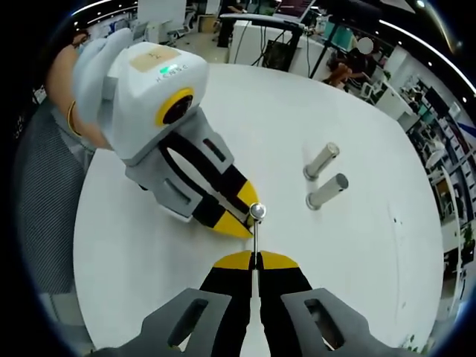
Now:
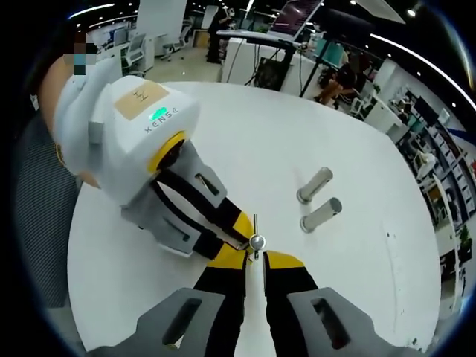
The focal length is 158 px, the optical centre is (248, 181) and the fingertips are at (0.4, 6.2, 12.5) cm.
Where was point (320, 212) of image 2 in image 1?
[326, 189]
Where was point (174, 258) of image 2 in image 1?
[180, 233]
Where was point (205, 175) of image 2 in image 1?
[213, 141]
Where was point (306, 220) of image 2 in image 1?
[311, 197]
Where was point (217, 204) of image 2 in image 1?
[223, 170]
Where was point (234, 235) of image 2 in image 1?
[238, 205]
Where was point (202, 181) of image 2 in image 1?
[210, 147]
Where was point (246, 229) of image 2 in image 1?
[250, 198]
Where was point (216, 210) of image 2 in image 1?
[222, 176]
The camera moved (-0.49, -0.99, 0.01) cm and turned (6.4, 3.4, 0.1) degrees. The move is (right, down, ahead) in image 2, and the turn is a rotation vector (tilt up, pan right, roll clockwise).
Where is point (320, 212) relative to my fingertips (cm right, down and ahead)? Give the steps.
Same point in image 1: (326, 189)
Lens distortion: small
Without the rotation = (326, 189) rotated by (-6.4, -3.4, -0.1) degrees = (316, 206)
Disparity in y = 206 - 212 = -6 px, too small to triangulate
Depth by eye ≈ 17.0 cm
Right of the camera ≈ 8.6 cm
Down from the camera ≈ 3.7 cm
From the fingertips = (right, down, depth) - fingertips = (8.6, 3.7, 17.0) - (0.4, 6.2, 12.5) = (8.2, -2.5, 4.5) cm
Would closing now pinch that exact spot? no
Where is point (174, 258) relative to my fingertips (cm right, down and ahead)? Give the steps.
Same point in image 1: (180, 233)
Lens distortion: too large to triangulate
Depth by eye ≈ 14.6 cm
Right of the camera ≈ -8.2 cm
Down from the camera ≈ 8.6 cm
From the fingertips = (right, down, depth) - fingertips = (-8.2, 8.6, 14.6) - (0.4, 6.2, 12.5) = (-8.6, 2.4, 2.1) cm
Would closing now pinch that exact spot? no
